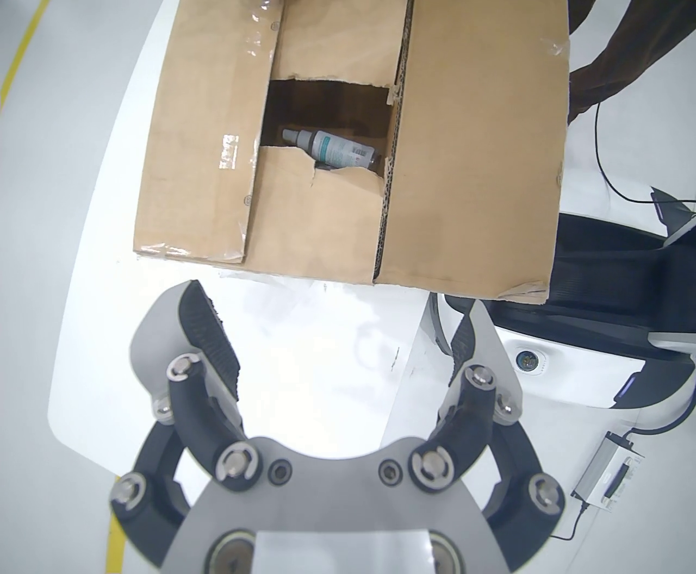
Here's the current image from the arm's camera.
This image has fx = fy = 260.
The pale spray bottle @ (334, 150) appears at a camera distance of 34.7 cm.
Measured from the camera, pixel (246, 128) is 23.5 cm away.
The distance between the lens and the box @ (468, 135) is 19.1 cm.
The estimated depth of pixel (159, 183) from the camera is 24.3 cm.
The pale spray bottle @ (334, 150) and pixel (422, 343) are 80.5 cm apart.
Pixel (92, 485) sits 112.6 cm from the camera.
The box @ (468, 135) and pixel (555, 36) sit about 9.7 cm from each other.
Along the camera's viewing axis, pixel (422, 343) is 97.4 cm out.
